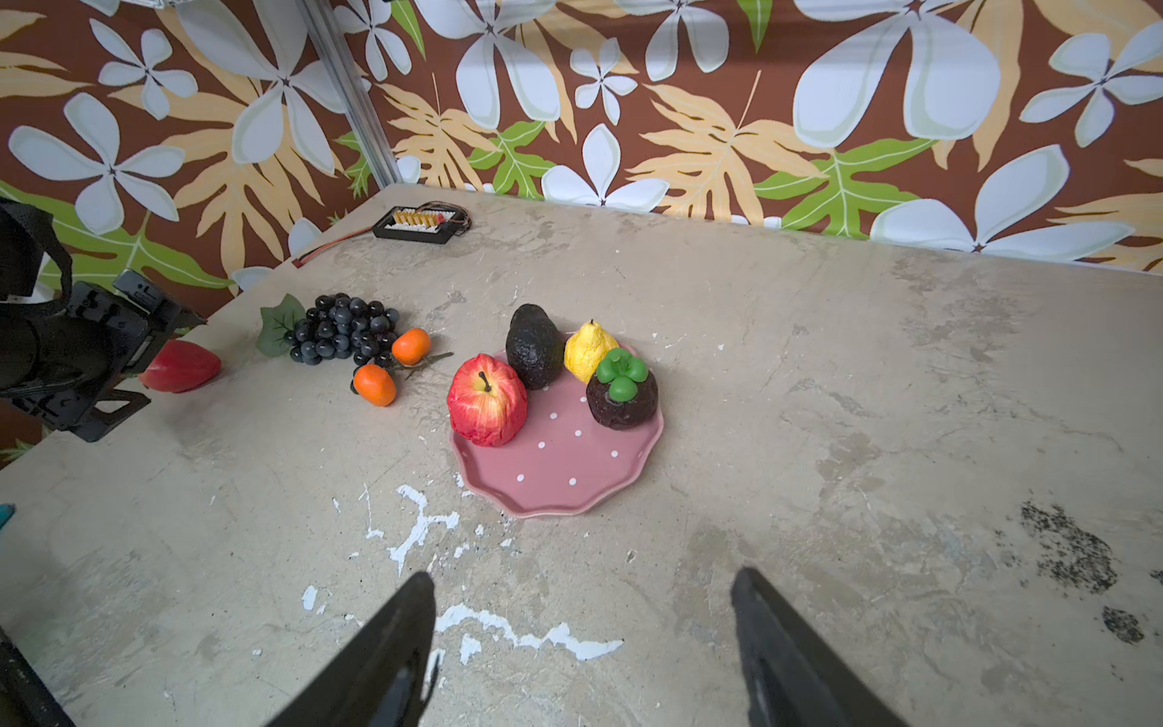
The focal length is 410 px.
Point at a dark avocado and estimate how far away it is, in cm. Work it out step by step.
Position in the image: (535, 344)
Opposite edges: (512, 318), (556, 377)
Size in the image = sqrt((556 - 512)**2 + (377 - 318)**2) = 74 px
Actual size ~ 7.0 cm
Distance from the camera = focal length * actual size / size in the image = 410 * 7.0 / 74 = 38.8 cm
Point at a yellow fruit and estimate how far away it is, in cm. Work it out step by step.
Position in the image: (587, 346)
Opposite edges: (570, 370), (603, 330)
Size in the image = sqrt((603 - 570)**2 + (370 - 330)**2) = 52 px
Actual size ~ 4.8 cm
Distance from the camera = focal length * actual size / size in the image = 410 * 4.8 / 52 = 37.8 cm
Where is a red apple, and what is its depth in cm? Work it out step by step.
Position in the image: (486, 395)
Opposite edges: (452, 379), (523, 425)
Size in the image = sqrt((523 - 452)**2 + (425 - 379)**2) = 85 px
Actual size ~ 6.9 cm
Distance from the camera = focal length * actual size / size in the image = 410 * 6.9 / 85 = 33.3 cm
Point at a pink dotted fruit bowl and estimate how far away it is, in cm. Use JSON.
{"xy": [567, 460], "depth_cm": 36.0}
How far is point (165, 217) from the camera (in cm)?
56.7
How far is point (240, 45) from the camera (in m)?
0.600
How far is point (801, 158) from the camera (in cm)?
52.1
